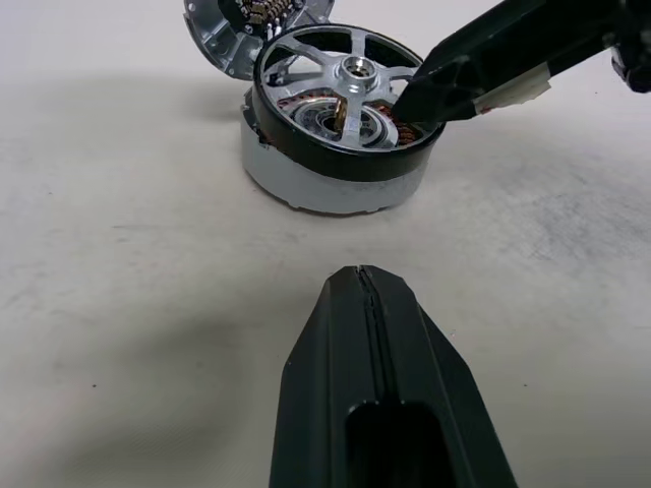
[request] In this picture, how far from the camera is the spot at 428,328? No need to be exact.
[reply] 71 mm.
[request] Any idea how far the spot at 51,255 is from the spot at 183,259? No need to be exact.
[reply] 48 mm.
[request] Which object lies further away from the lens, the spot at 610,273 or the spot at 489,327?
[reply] The spot at 610,273.
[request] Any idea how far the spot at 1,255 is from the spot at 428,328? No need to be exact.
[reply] 158 mm.
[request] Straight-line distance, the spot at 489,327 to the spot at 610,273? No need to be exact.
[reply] 74 mm.
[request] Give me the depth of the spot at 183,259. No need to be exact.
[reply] 155 mm.
